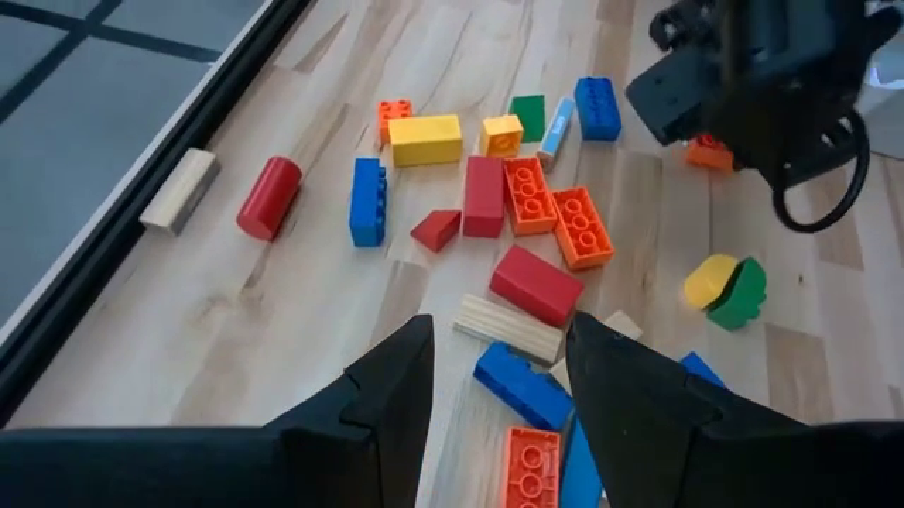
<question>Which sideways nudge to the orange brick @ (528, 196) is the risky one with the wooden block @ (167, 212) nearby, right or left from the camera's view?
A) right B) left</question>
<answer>B) left</answer>
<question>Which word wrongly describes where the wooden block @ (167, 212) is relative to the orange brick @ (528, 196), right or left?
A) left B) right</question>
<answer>B) right</answer>
